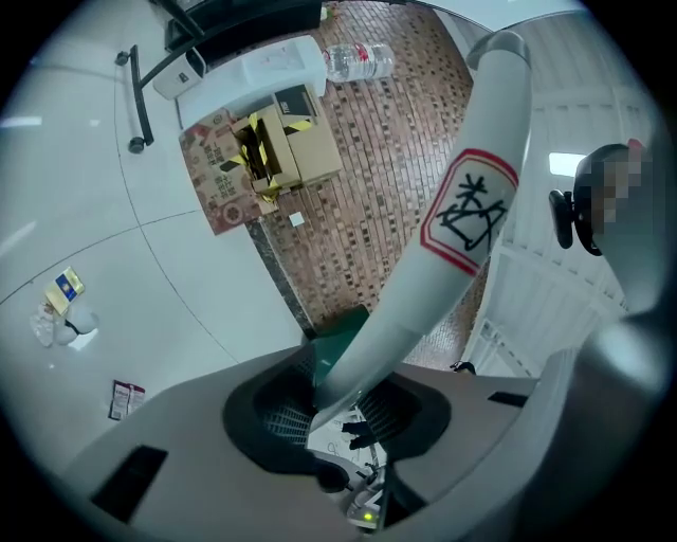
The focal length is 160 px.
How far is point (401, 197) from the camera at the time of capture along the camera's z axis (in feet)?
3.754

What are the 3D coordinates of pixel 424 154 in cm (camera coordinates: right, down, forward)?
(72.8, -87.1, 100.8)

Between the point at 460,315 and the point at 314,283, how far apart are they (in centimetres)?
213.1

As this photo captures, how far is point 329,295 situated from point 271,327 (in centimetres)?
60.5

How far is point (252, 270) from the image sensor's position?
40.10 inches

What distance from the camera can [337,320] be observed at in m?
1.369

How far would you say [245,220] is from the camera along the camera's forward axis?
2.359 feet

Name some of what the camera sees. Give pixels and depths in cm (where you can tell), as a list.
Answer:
- dustpan handle [465,201]
- flat printed packet [127,398]
- green pan [342,324]: 128.2 cm

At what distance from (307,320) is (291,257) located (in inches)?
26.42

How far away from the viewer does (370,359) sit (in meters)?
0.063

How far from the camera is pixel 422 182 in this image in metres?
1.104

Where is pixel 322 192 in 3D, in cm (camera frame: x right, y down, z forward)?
(-7.3, -51.5, 107.9)

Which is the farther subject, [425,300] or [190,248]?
[190,248]

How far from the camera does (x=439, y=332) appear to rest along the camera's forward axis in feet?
6.390

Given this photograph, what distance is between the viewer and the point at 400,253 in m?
1.347

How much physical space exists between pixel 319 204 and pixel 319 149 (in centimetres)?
44.7

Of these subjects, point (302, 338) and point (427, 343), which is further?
point (427, 343)

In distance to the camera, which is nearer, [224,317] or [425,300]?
[425,300]
